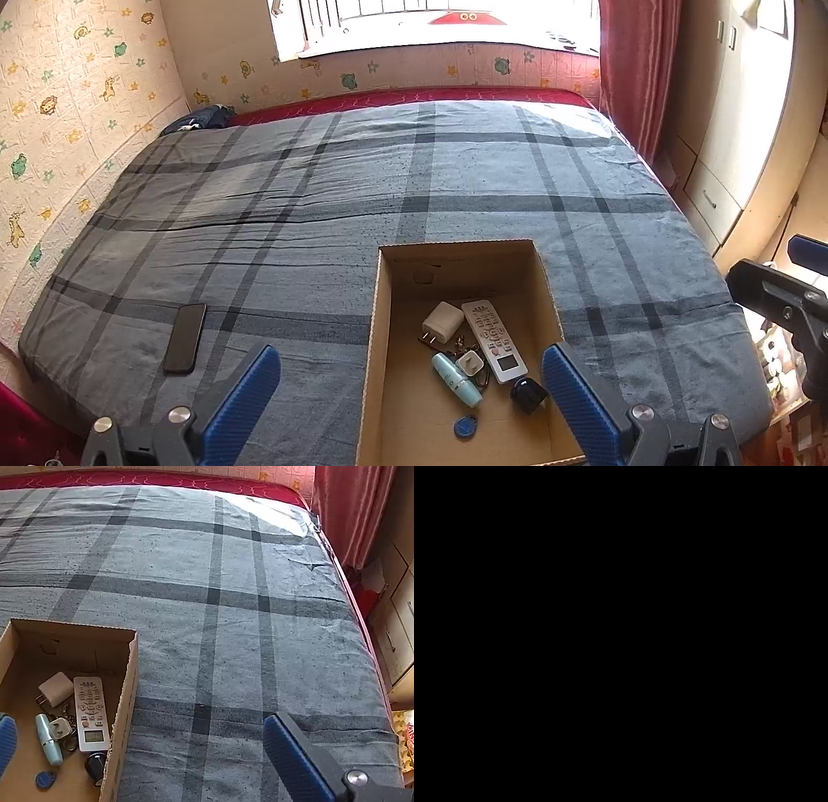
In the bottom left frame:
Measured in 3D, the distance from the box @ [120, 728] to point [71, 661] is 19.4 cm.
The vector from point [45, 611] to point [252, 499] has a length of 80.8 cm.
Of the box @ [120, 728] and point [71, 661], the one sitting further away is point [71, 661].
Point [316, 495] sits 113.3 cm from the camera.
